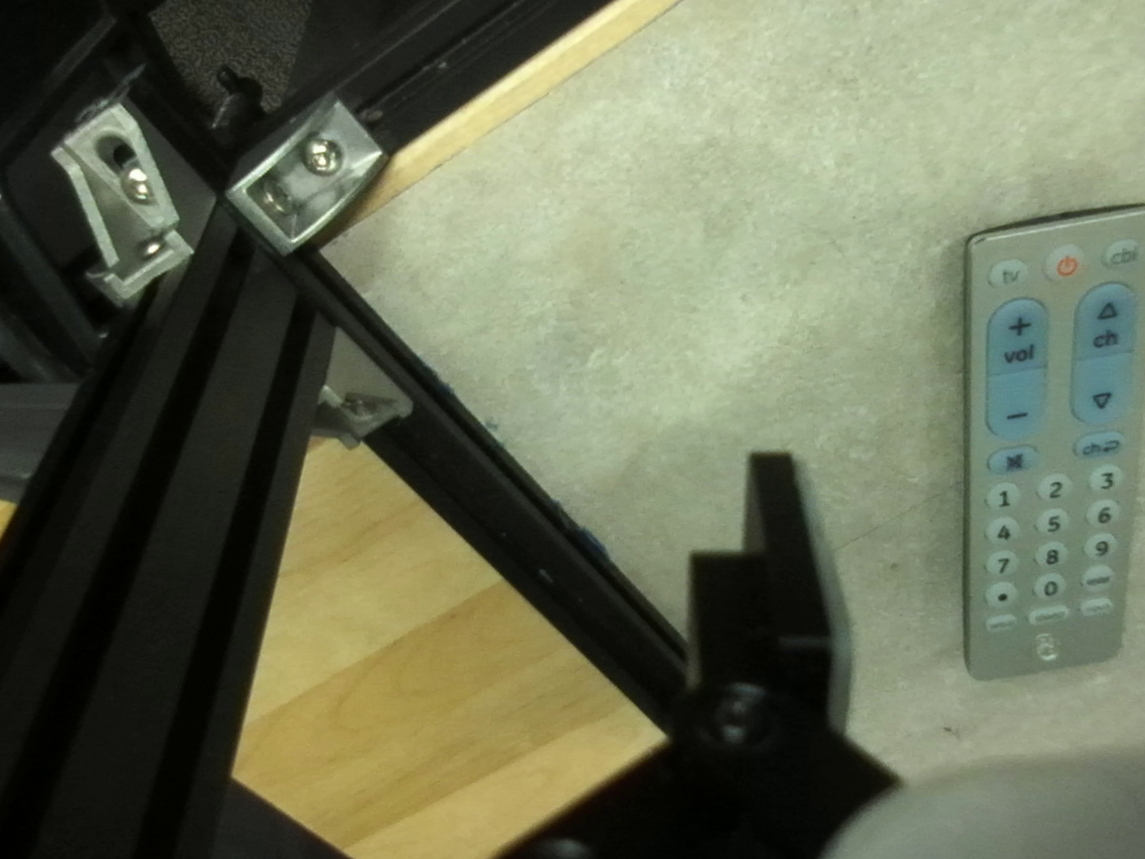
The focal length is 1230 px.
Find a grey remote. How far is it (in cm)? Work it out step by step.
Location: (1059, 444)
Opposite edges: (965, 441), (1138, 442)
Span in pixels = sqrt((1138 - 965)**2 + (442 - 441)**2) = 173 px
Physical span ~ 4.8 cm
Depth = focal length * physical span / span in pixels = 1230 * 4.8 / 173 = 34.1 cm
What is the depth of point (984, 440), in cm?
33.4
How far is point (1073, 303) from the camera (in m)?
0.312
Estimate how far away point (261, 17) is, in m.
1.131
